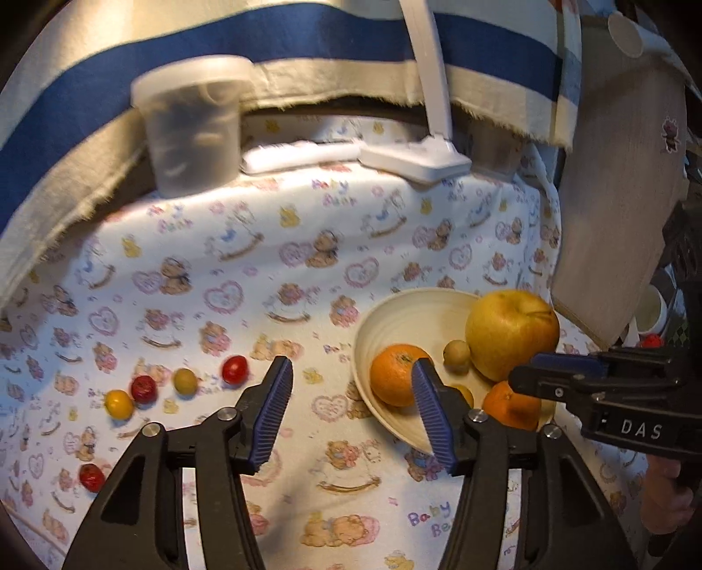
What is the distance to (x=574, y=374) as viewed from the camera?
0.100 m

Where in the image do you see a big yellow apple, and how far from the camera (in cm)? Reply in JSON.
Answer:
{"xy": [511, 333], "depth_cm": 17.4}

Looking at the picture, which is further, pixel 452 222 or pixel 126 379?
pixel 452 222

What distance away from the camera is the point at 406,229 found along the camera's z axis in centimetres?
25.4

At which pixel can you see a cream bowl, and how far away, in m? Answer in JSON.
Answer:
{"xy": [395, 307], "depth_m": 0.273}

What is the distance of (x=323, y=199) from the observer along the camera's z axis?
8.08 inches

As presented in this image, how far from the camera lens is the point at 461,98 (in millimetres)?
213

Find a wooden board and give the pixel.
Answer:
(614,219)

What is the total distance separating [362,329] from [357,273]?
0.057 m

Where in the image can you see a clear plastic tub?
[193,140]

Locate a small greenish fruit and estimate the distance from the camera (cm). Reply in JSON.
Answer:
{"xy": [456, 351], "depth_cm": 21.8}

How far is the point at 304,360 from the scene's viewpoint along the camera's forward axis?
0.238 m

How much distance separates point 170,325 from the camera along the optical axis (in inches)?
8.21

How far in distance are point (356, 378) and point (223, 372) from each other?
0.111 meters

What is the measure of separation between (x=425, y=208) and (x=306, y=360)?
18.4 cm

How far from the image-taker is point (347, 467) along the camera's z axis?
0.159 m

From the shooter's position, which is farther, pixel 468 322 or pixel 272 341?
pixel 272 341

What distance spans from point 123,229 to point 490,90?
35.4 centimetres

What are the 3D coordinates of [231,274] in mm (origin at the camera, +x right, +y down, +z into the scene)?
(-99, -15, 210)

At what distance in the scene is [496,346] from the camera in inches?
7.21

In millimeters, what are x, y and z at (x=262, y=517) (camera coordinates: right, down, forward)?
(-56, 145, 122)

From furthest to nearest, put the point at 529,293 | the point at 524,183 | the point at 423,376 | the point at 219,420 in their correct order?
the point at 524,183, the point at 529,293, the point at 423,376, the point at 219,420
